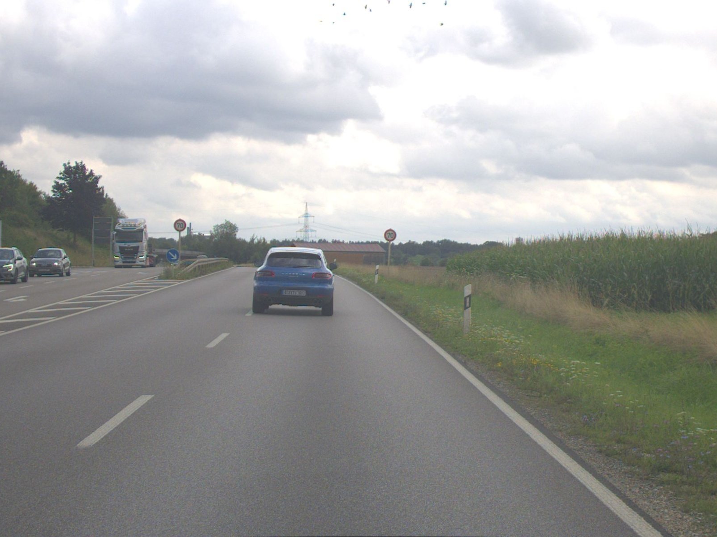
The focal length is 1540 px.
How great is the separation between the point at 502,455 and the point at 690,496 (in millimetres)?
2073

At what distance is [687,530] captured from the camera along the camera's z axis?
875 centimetres

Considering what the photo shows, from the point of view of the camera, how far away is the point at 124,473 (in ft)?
34.4

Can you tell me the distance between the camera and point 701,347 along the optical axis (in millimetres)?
22357

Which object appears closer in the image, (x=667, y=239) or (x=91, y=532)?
(x=91, y=532)

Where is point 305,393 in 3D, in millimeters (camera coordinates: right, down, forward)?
(-565, 1320, 16302)

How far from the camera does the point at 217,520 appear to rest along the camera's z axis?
28.6 ft

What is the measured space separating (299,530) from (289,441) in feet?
12.9

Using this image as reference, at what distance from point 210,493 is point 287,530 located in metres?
1.32

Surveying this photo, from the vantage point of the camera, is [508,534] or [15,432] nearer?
[508,534]

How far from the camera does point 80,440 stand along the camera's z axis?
1222 cm

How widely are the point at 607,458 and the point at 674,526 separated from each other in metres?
3.02

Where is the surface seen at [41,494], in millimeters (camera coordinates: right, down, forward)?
(-1954, 1388, 9486)

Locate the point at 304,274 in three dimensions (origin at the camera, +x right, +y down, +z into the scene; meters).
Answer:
(-1.24, 0.14, 35.01)

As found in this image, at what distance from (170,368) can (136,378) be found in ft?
5.21

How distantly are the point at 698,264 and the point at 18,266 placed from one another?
95.5 ft

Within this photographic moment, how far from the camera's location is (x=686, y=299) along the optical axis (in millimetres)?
43327

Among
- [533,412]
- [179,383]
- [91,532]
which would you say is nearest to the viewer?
[91,532]

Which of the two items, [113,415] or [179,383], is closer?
[113,415]

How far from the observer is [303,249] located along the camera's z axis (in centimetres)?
3552

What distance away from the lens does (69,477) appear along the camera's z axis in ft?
33.2

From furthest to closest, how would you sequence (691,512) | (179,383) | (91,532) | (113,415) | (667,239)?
(667,239)
(179,383)
(113,415)
(691,512)
(91,532)

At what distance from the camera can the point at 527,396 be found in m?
17.0
